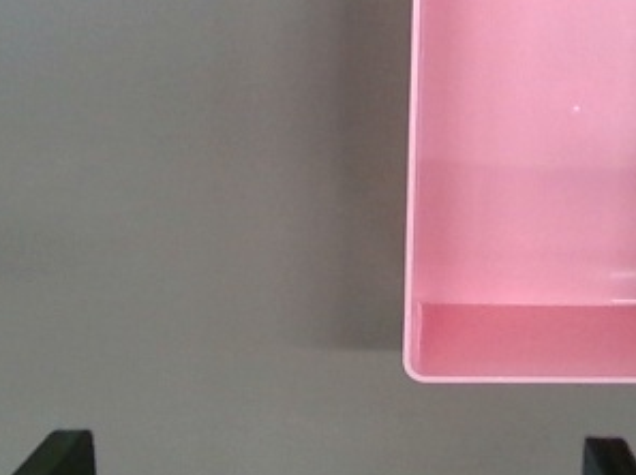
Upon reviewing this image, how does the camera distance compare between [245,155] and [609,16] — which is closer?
[609,16]

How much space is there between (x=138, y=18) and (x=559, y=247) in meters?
0.344

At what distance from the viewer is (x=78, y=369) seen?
66.4 cm

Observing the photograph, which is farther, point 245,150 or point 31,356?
point 31,356

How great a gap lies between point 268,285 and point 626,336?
26.2 cm

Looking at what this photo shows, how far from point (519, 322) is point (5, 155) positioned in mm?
388

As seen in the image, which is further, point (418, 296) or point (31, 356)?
point (31, 356)

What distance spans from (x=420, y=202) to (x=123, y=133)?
0.218 m

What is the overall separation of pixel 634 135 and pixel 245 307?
31.4 centimetres

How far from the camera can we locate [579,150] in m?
0.581

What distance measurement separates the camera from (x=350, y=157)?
59.5 cm

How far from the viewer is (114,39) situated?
0.579 m

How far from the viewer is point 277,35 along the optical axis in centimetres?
57.0

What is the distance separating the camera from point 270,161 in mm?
601

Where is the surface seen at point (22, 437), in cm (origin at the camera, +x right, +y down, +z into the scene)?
(-22.7, 15.3, 68.7)

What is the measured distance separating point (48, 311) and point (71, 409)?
8.3cm

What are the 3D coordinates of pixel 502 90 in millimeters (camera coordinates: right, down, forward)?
(130, -104, 570)

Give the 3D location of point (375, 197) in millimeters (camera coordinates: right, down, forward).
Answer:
(43, -29, 604)

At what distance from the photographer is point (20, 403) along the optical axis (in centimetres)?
67.7

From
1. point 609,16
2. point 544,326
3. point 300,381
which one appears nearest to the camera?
point 609,16

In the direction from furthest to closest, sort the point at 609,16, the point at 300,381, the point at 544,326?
the point at 300,381 → the point at 544,326 → the point at 609,16

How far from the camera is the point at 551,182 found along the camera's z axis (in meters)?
0.590

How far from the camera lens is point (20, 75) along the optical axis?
59.2cm
